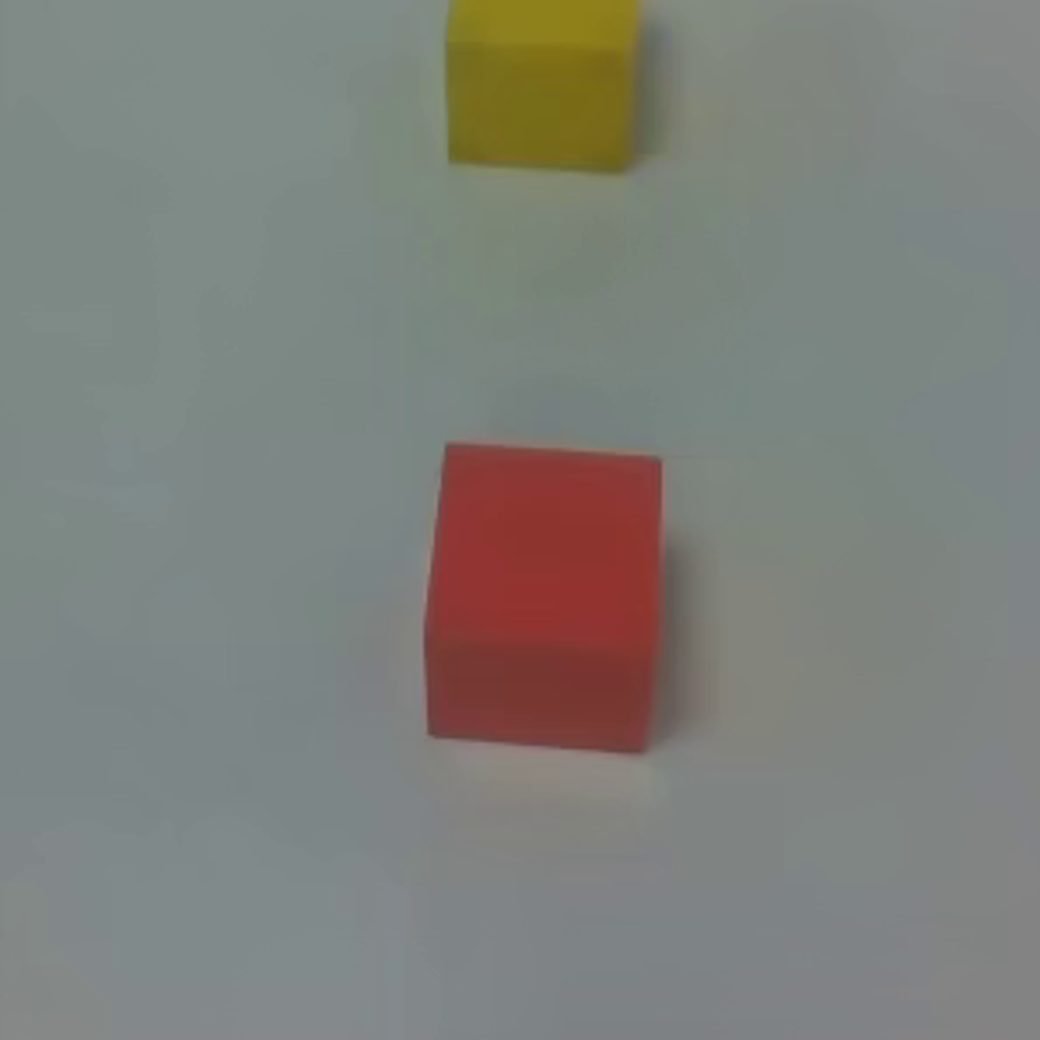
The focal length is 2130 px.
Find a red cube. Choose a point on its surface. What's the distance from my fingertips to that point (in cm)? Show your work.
Where the fingertips would meet: at (387, 912), depth ~ 12.0 cm
Red cube: at (541, 632), depth ~ 36.9 cm
Ahead = object depth - fingertip depth = 36.9 - 12.0 = 24.9 cm
Right of the fingertips ~ 3.2 cm
Down from the fingertips ~ 1.4 cm
Total distance = sqrt(ahead**2 + right**2 + down**2) = sqrt(24.9**2 + 3.2**2 + 1.4**2) = 25.1 cm
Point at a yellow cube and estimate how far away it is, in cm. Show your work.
Pixel: (541, 36)
Opposite edges: (448, 35), (634, 47)
Size in pixels = sqrt((634 - 448)**2 + (47 - 35)**2) = 186 px
True size ~ 3.9 cm
Depth = focal length * true size / size in pixels = 2130 * 3.9 / 186 = 44.7 cm
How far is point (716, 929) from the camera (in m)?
0.376
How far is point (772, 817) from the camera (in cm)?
38.8
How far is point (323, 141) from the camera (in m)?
0.495
